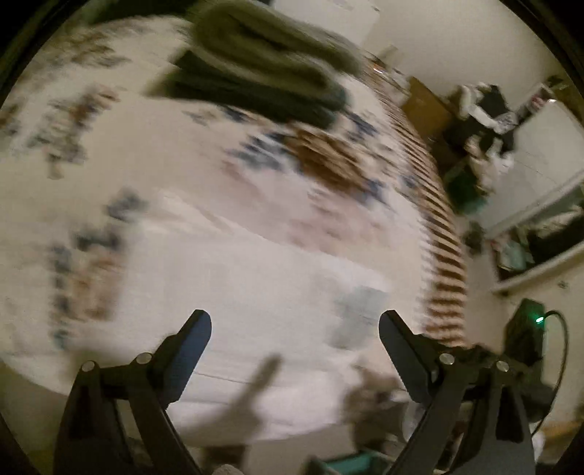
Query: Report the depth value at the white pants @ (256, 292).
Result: 260mm from the camera.
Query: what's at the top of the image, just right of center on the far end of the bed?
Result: It's a stack of folded olive and dark green fabric.
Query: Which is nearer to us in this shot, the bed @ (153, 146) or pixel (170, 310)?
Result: Pixel (170, 310) is closest.
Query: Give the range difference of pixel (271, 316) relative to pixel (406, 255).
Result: Roughly -136mm.
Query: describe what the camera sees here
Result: A pair of black gripper fingers is over a patterned bed with a pale, crumpled garment lying on it, folded fabric at the far end and a cluttered floor to the right.
